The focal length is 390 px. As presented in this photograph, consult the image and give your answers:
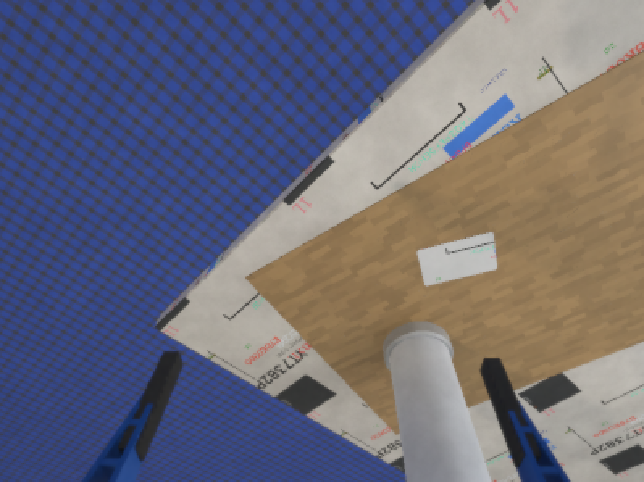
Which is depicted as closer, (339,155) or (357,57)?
(339,155)

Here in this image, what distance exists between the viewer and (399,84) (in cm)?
35.5

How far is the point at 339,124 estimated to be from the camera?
1.236m

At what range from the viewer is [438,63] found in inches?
13.49

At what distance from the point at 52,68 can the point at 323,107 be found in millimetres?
802

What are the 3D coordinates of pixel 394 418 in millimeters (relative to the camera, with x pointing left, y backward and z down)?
(-113, -609, 273)

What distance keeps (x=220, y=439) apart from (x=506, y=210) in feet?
7.126

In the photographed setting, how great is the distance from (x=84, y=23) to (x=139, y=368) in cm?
142.1

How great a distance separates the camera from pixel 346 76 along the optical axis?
3.803 feet

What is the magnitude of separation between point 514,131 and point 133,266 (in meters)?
1.506

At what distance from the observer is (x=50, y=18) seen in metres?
1.104

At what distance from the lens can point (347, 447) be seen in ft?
7.112

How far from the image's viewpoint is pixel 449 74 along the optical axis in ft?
1.139

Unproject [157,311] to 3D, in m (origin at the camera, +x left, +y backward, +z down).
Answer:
(0.681, -1.672, 0.293)

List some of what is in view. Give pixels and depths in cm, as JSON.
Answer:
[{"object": "card", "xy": [457, 258], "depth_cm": 44.9}]

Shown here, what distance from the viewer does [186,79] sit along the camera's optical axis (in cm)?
117.8
